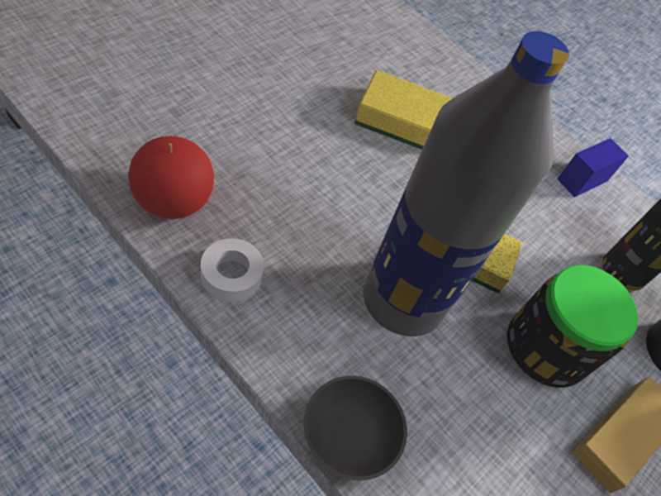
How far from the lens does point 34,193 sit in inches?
62.57

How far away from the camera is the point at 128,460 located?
1274mm

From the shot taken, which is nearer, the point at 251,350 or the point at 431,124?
the point at 251,350

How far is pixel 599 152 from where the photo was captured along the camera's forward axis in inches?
28.94

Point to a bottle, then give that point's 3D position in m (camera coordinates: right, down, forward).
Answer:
[466,189], at (0.094, -0.040, 0.430)

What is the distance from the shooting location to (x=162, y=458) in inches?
50.71

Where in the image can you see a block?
(624, 437)

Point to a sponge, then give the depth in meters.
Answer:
(399, 109), 0.735 meters

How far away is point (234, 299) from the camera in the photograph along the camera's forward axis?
0.592m

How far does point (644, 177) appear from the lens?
2032 mm

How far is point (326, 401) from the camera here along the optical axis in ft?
1.783

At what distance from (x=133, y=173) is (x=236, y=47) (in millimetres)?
288

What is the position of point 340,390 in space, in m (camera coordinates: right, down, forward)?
(0.008, 0.125, 0.548)

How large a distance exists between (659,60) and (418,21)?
6.418 ft

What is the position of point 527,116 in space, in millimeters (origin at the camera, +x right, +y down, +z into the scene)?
(125, -83, 396)

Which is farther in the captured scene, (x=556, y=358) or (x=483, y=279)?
(x=483, y=279)

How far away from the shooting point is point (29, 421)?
1283mm

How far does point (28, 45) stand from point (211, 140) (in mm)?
252

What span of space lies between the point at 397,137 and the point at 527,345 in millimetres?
298

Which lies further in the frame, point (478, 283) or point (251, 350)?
point (478, 283)
